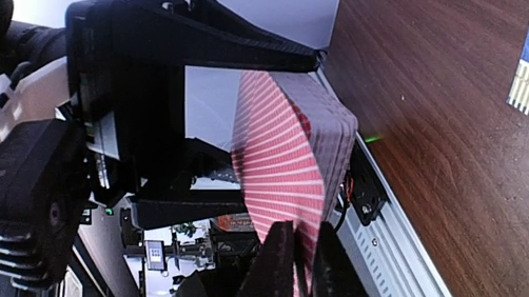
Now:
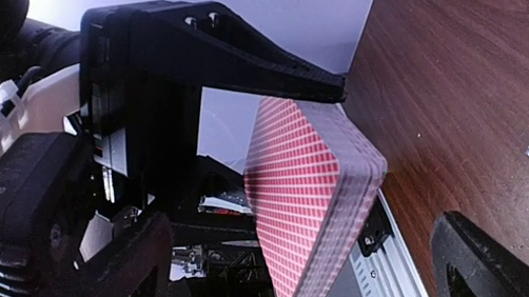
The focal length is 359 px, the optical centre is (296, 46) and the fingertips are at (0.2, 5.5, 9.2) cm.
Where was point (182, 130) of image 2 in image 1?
[168, 111]
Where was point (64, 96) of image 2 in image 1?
[54, 87]
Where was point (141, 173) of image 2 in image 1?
[132, 156]
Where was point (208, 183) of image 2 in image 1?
[197, 163]
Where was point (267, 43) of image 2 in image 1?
[241, 22]
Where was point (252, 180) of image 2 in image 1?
[238, 155]
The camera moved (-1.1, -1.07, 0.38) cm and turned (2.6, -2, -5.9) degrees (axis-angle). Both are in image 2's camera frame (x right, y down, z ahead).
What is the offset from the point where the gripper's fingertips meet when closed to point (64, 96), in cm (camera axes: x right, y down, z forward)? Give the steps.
Same point in image 1: (54, 87)
Lens distortion: too large to triangulate
Estimated depth: about 12.0 cm
Right of the camera: about -9.1 cm
Down from the camera: about 2.0 cm
Offset = (right, down, depth) - fingertips = (-9.1, 2.0, 12.0) - (0.2, 5.5, 9.2) = (-9.3, -3.5, 2.8) cm
Is that point where the fingertips would close? no
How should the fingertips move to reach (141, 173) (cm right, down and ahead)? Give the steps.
Same point in image 1: (132, 156)
Lens distortion: too large to triangulate
Estimated depth: about 14.0 cm
Right of the camera: about -6.7 cm
Down from the camera: about 5.5 cm
Offset = (right, down, depth) - fingertips = (-6.7, 5.5, 14.0) - (0.2, 5.5, 9.2) = (-6.9, 0.0, 4.8) cm
Is that point where the fingertips would close? no
